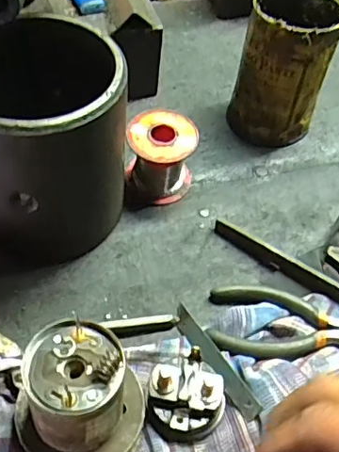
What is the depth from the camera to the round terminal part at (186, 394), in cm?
31.6
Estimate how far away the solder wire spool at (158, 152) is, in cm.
42.0
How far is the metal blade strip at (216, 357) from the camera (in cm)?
34.1
